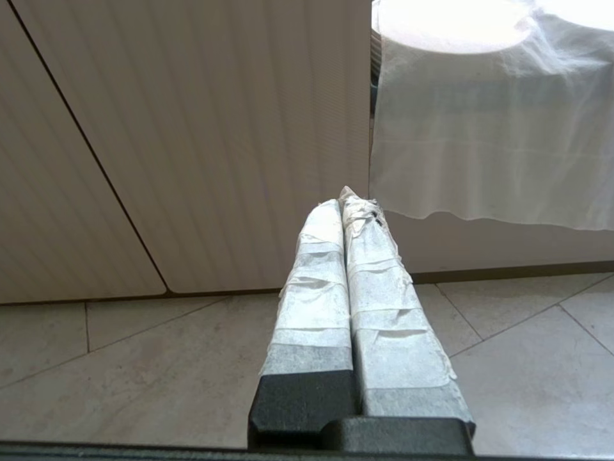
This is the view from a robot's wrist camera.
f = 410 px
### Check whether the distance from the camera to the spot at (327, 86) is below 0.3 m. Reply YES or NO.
NO

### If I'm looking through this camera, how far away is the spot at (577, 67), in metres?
0.553 m

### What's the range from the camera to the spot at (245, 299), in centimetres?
89.3 cm

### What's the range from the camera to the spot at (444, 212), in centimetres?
71.8 cm

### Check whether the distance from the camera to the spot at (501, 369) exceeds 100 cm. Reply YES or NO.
NO

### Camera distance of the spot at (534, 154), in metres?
0.622 m

